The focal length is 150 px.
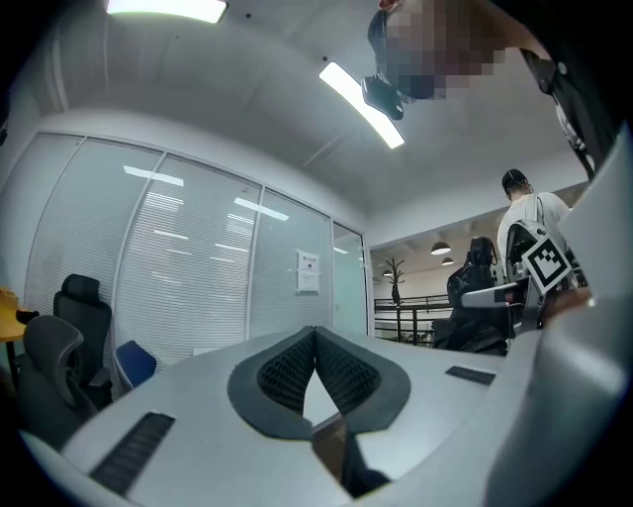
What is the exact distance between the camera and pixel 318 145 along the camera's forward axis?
2.086 meters

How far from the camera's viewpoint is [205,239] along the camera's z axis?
106.0 cm

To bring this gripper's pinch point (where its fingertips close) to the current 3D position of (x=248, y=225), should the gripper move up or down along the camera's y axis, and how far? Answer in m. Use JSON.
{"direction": "up", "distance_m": 0.319}

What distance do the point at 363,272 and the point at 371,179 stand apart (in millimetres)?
1912

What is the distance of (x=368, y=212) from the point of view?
2.913m

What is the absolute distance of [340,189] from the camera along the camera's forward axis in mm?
2488

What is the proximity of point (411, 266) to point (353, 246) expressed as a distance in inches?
140.23

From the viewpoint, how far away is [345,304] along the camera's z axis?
2073mm

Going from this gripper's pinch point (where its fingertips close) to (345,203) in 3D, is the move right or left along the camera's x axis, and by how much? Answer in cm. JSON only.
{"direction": "right", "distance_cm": 53.2}

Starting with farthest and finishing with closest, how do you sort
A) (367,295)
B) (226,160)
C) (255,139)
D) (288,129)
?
(367,295) → (288,129) → (255,139) → (226,160)

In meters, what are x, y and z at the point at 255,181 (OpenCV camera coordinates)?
(-0.627, -0.761, 1.438)

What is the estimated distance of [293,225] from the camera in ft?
5.535

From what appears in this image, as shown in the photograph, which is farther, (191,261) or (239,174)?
(239,174)

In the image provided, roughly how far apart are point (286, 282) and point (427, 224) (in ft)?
7.499

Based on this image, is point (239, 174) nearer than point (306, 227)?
Yes

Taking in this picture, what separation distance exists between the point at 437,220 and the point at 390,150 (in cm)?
140.9

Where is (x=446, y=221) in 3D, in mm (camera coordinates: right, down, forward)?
(1995, -483, 1802)

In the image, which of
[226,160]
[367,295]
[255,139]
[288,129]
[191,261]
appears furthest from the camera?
[367,295]

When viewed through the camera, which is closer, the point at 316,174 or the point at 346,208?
the point at 316,174

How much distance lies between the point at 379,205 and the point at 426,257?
3179mm

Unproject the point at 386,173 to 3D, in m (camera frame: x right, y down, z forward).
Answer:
(1.427, -1.587, 2.609)

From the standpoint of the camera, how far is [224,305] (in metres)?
1.063

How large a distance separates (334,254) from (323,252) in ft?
0.777

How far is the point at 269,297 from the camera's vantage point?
1.341 meters

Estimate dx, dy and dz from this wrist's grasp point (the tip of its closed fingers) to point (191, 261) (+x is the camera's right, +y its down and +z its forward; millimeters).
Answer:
(-960, 14, 851)

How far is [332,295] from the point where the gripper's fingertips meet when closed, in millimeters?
1850

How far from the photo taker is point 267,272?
4.527ft
